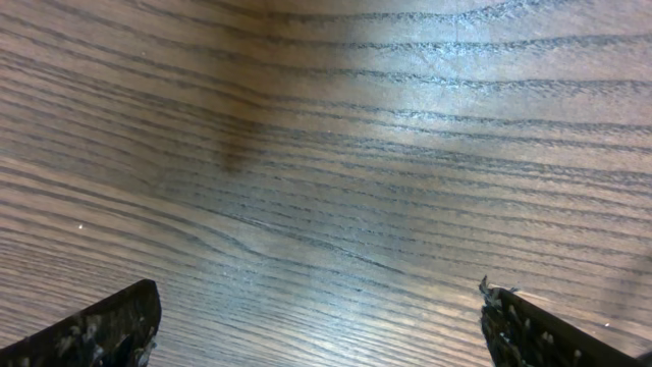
Operator: Along the viewing direction, how far away is the spot at (131, 257)?
1. 3 inches
2. 6 inches
3. 12 inches
4. 25 inches
Robot: 2. 6 inches
Operator: How far apart, point to point, are the spot at (253, 223) and the spot at (307, 31)? Roughly is fine.
Robot: 3 inches.
Operator: How far off is the spot at (114, 199) from the spot at (435, 264)?
1. 5 inches
2. 8 inches
Robot: 1. 5 inches
Operator: closer one? the spot at (307, 31) / the spot at (435, 264)
1. the spot at (435, 264)
2. the spot at (307, 31)
Robot: 2. the spot at (307, 31)
Operator: How far away from the viewer does the spot at (266, 224) sit?
1. 5 inches
2. 8 inches
Robot: 1. 5 inches
Operator: The spot at (114, 199) — depth?
1. 5 inches
2. 10 inches
Robot: 1. 5 inches
Operator: Is distance camera to the spot at (253, 223) smaller than 10 inches?
1. No
2. Yes
Robot: 2. Yes
Operator: Quick one: depth of the spot at (284, 61)?
1. 4 inches
2. 2 inches
Robot: 1. 4 inches
